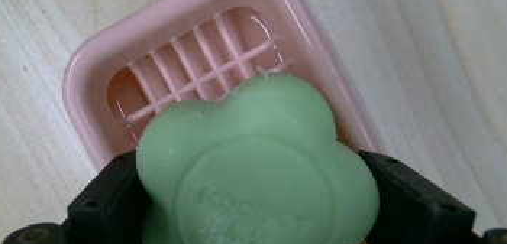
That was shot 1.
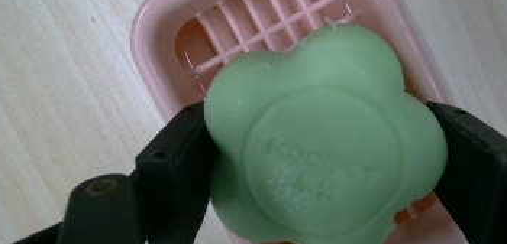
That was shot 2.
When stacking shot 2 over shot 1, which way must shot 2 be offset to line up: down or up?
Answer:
down
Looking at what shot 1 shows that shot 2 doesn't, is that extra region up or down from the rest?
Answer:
up
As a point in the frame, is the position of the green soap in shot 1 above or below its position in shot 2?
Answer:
below
